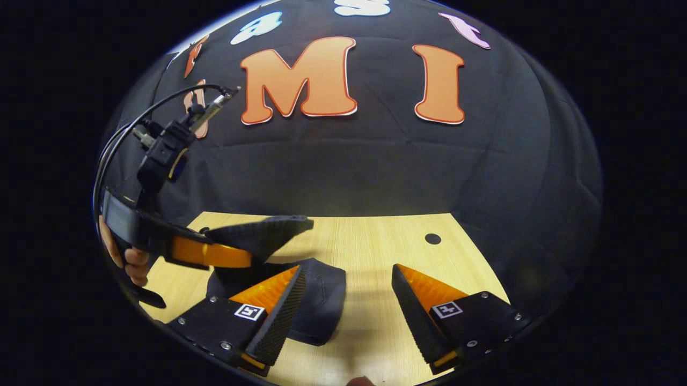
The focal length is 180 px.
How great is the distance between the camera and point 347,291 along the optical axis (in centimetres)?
33.6

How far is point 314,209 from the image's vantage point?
0.621 m

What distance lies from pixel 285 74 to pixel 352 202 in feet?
1.693

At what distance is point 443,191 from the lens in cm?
54.8

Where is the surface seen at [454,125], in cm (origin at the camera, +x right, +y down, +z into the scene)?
(33.0, -24.4, 39.7)

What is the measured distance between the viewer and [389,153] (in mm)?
474

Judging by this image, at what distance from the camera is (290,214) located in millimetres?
641

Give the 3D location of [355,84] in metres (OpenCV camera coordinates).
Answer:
(0.028, -0.334, 0.361)

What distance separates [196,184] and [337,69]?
0.811 metres

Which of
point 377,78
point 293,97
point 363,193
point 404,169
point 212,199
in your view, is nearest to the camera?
point 377,78

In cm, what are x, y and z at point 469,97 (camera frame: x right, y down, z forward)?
(37.7, -34.3, 32.8)

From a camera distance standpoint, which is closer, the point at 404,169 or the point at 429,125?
the point at 429,125

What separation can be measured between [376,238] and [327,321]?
1.048ft

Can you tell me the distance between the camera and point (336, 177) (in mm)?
536

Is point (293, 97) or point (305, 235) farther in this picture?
point (305, 235)

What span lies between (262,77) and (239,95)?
0.100 meters

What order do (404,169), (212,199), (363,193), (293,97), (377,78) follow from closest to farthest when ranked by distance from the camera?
(377,78), (293,97), (404,169), (363,193), (212,199)

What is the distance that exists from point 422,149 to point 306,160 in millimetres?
351

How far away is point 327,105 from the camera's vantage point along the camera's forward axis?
0.402 metres

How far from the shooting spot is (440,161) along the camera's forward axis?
47.6 centimetres

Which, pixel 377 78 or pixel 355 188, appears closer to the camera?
pixel 377 78

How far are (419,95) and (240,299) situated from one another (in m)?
0.551

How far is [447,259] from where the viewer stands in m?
0.396
